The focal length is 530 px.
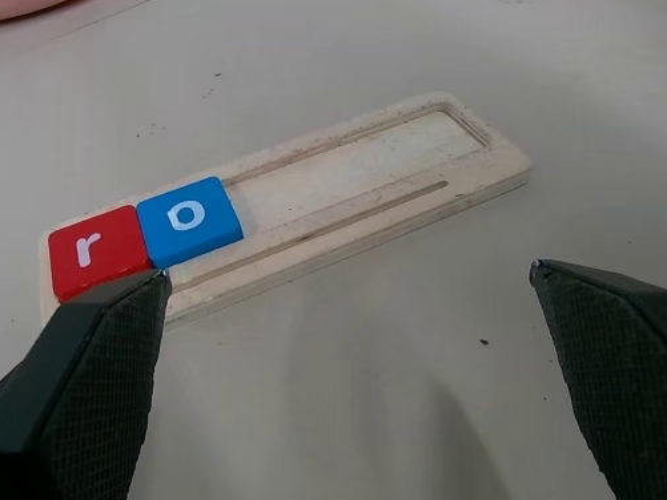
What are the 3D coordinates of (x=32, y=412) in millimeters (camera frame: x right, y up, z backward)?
(-34, -18, -57)

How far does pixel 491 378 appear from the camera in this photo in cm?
13.6

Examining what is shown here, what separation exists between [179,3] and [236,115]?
5.64 inches

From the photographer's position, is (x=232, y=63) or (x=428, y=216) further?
(x=232, y=63)

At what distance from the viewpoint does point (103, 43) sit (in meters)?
0.298

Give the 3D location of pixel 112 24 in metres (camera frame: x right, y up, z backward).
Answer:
(-0.135, 0.138, -0.313)

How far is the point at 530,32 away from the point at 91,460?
10.31 inches

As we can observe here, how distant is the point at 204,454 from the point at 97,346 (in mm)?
69

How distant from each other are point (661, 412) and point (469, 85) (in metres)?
0.183

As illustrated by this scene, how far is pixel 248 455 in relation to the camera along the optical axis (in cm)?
12.6

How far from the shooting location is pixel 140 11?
1.055ft

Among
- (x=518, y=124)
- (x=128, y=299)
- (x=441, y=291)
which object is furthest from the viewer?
(x=518, y=124)

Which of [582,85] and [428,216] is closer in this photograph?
[428,216]

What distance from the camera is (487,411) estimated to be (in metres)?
0.130

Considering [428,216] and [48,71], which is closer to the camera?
[428,216]

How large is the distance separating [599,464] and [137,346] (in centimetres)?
7.5

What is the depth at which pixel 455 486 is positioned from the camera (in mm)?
119

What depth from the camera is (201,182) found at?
0.187 meters

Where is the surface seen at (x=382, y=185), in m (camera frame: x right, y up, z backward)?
(0.017, 0.023, -0.187)

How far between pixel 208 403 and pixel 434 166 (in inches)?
4.47

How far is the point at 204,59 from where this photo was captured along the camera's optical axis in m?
0.268

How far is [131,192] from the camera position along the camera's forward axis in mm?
198

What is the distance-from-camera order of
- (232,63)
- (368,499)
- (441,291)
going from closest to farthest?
(368,499)
(441,291)
(232,63)
